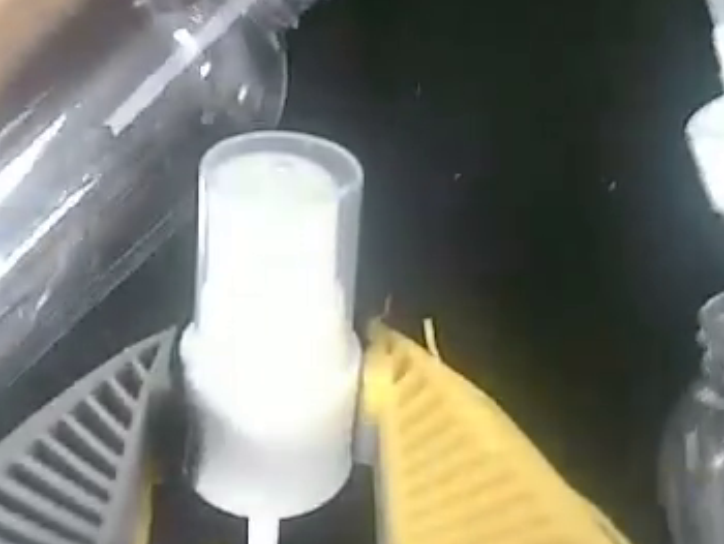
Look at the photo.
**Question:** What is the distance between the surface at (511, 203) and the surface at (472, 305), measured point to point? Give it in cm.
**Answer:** About 2.4 cm.

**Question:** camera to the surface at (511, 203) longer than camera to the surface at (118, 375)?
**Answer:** Yes.

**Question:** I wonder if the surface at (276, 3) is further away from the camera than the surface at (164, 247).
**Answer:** No.

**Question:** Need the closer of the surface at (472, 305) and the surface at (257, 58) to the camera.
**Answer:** The surface at (257, 58).

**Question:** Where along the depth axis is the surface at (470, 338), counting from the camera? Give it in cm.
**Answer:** About 20.9 cm.

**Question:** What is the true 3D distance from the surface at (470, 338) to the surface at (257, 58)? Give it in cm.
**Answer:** About 7.7 cm.

